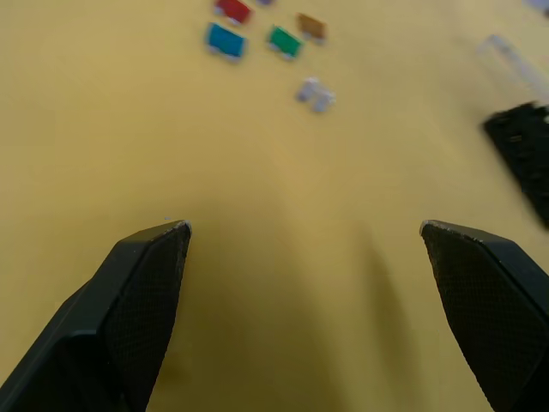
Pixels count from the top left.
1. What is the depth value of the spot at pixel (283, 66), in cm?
19.7 centimeters
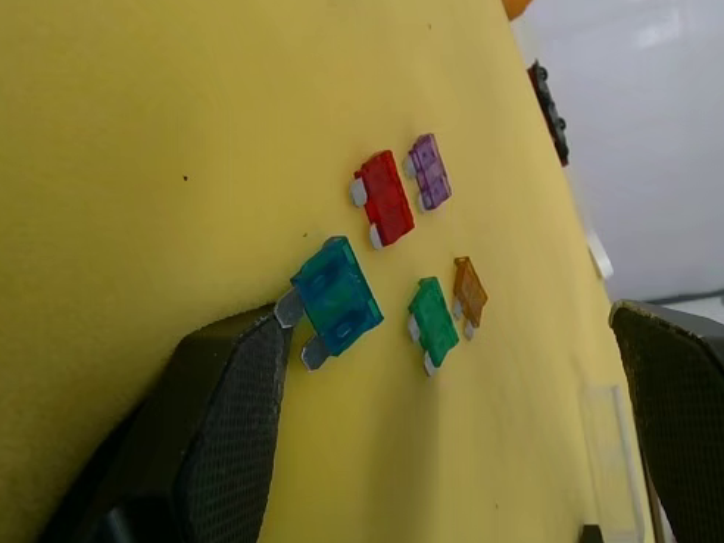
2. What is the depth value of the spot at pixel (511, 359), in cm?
22.2 centimeters
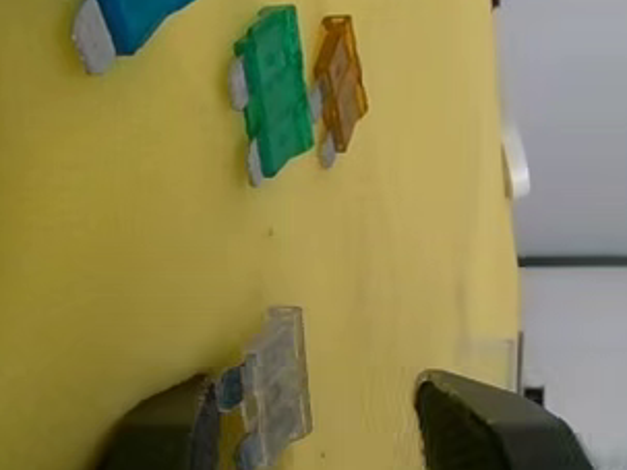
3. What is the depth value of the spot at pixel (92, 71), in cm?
7.5 centimeters
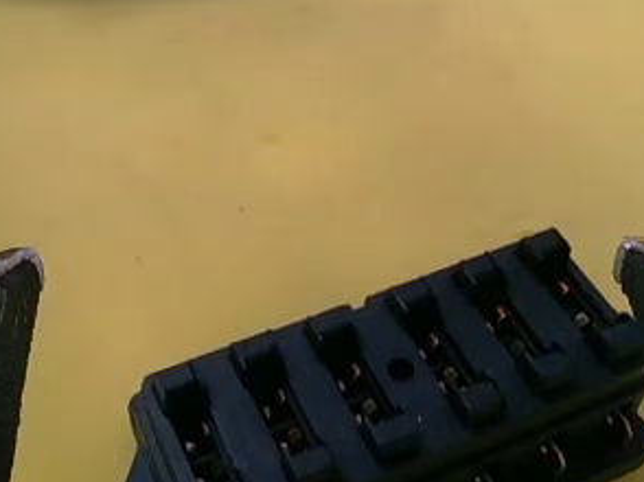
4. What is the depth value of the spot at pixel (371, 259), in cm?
21.6 centimeters
